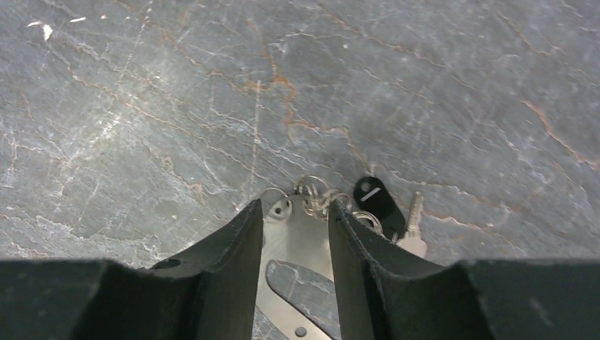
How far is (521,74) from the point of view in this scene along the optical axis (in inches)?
8.09

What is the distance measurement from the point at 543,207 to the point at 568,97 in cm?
7.9

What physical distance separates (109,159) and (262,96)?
0.097 metres

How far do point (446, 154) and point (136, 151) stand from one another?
0.198m

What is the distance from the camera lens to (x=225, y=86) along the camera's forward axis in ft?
0.593

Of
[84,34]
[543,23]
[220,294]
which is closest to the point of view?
[220,294]

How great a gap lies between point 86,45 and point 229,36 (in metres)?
0.078

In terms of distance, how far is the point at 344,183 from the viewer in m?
0.199

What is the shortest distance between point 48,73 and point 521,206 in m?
0.315

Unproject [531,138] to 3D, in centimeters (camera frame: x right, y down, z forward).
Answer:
(16.4, -2.3, 21.3)

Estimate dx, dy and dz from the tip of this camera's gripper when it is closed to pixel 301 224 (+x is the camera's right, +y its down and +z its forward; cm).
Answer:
(0.3, 1.8, 4.9)

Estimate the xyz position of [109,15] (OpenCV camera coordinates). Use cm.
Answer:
(-10.4, -8.6, 16.7)

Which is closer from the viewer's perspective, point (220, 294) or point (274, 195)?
point (220, 294)

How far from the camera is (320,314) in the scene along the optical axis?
0.688 ft

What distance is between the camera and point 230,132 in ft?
0.606

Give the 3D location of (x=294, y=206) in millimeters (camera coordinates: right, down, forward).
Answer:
(-2, 23, 196)

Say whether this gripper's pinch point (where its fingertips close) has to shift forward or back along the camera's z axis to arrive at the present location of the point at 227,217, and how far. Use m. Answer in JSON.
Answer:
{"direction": "forward", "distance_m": 0.042}

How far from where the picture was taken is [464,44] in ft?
0.647

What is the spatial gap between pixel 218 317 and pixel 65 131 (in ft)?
0.544

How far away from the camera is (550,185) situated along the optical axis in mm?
221

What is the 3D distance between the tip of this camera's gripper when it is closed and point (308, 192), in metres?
0.048

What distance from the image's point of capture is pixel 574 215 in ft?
0.746

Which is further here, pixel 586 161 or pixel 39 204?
pixel 586 161

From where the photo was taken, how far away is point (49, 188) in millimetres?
175

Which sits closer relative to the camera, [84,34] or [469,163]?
[84,34]

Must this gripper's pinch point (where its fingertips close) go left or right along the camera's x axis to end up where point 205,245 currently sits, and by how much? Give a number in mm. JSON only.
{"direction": "left", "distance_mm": 26}

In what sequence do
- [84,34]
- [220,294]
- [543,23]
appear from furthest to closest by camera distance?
[543,23]
[84,34]
[220,294]
